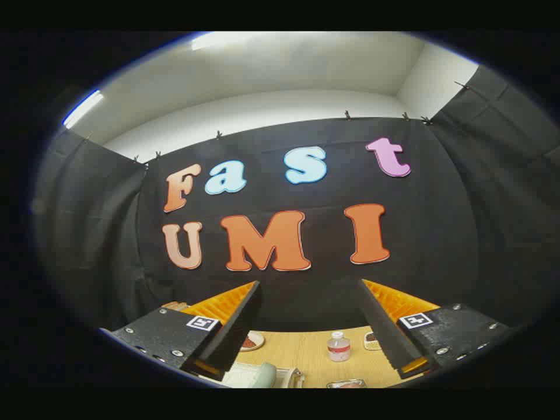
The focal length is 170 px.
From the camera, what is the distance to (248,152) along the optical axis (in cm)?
83.8

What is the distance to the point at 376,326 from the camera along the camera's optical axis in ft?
0.256

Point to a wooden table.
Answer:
(310,353)

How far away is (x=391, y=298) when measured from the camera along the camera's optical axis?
86 mm

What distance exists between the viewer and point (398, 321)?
6.1cm

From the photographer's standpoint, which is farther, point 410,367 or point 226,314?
point 226,314

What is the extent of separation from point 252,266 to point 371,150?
776 mm

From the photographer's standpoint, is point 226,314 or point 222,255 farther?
point 222,255

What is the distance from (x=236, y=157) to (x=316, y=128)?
42.2 centimetres

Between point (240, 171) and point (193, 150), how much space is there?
39.0 cm

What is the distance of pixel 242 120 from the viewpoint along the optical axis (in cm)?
91.3

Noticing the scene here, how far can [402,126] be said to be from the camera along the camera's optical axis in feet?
2.445

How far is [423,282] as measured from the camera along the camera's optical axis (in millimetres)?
546

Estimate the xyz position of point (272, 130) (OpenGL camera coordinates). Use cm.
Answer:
(-4.8, 41.4, -84.4)

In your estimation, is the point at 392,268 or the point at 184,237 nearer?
the point at 392,268

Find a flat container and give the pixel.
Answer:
(345, 383)

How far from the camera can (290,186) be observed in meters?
0.754

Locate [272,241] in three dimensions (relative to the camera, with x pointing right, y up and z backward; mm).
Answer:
(-33, -128, -711)

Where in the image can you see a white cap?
(338, 335)

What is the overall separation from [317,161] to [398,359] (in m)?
0.779
